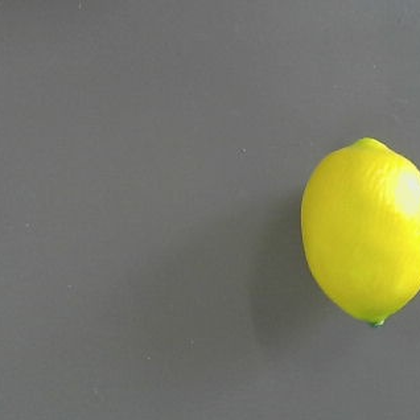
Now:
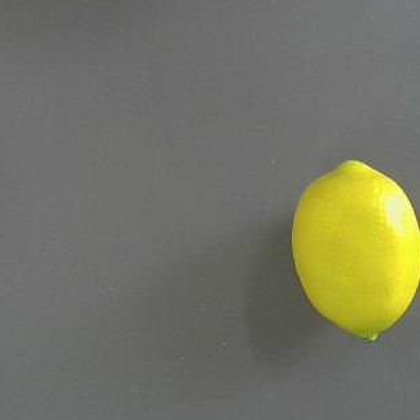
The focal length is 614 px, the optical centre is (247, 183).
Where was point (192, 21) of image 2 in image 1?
[154, 2]
